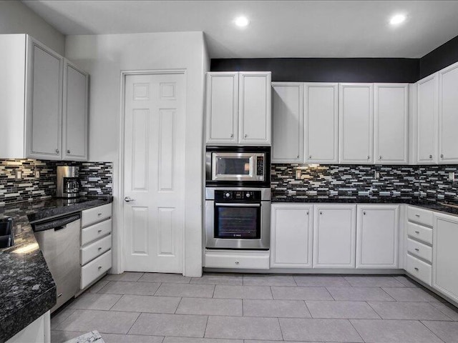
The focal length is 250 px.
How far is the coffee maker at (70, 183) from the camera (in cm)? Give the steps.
Edges: (68, 165), (68, 198)
True size ≈ 36.0 cm
Size in pixels = 198 - 165 = 33 px
Distance = focal length · true size / size in pixels = 250 · 36.0 / 33 = 272.7 cm
